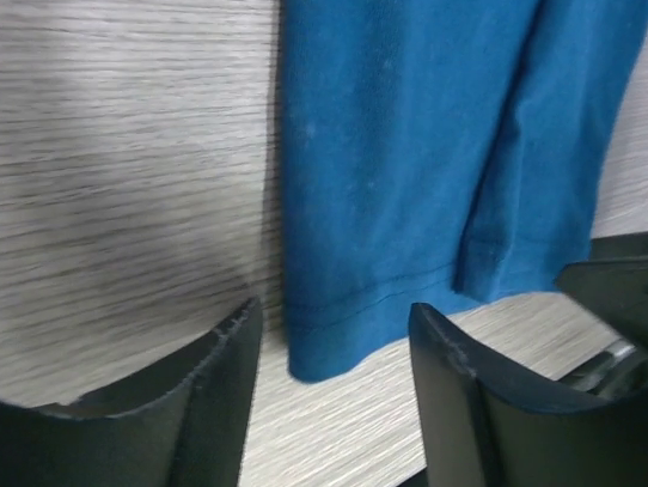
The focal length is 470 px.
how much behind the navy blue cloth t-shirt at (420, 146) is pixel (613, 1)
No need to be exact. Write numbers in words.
three centimetres
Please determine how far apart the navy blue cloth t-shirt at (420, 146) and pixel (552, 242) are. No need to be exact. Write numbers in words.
ten centimetres
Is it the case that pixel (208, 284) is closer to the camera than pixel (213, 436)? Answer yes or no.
no
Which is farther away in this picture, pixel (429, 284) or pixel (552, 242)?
pixel (552, 242)
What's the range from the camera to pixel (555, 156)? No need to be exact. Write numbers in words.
twenty centimetres
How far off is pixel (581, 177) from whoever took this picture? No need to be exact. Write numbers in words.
twenty-two centimetres
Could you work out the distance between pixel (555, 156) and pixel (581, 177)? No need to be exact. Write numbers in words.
three centimetres
